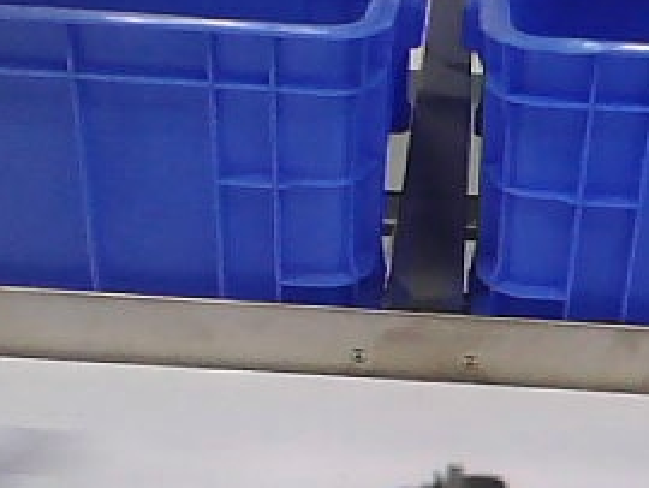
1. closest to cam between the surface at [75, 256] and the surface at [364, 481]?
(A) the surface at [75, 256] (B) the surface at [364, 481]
(B) the surface at [364, 481]
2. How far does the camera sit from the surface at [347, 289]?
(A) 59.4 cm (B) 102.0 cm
(A) 59.4 cm
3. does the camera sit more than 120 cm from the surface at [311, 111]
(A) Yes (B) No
(B) No
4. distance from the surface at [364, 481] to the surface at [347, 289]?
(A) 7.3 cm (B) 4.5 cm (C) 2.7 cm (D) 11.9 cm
(D) 11.9 cm
